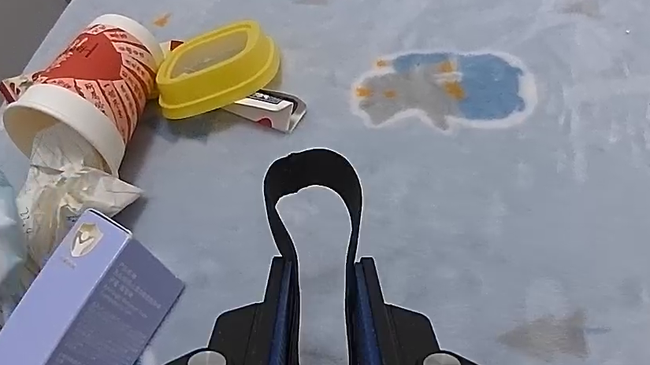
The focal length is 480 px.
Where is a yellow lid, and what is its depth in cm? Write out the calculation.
Location: (229, 62)
Opposite edges: (158, 91), (276, 46)
Apparent span = sqrt((276 - 158)**2 + (91 - 46)**2) = 126 px
Actual span ~ 6.7 cm
Depth = focal length * actual span / apparent span = 480 * 6.7 / 126 = 25.5 cm
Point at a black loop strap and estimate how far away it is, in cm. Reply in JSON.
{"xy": [325, 168], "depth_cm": 13.0}
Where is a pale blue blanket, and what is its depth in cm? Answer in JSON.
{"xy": [644, 165], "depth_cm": 16.9}
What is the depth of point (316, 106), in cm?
24.3
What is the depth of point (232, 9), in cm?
33.2
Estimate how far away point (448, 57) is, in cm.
24.1
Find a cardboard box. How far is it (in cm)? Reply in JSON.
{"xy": [98, 300], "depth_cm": 15.2}
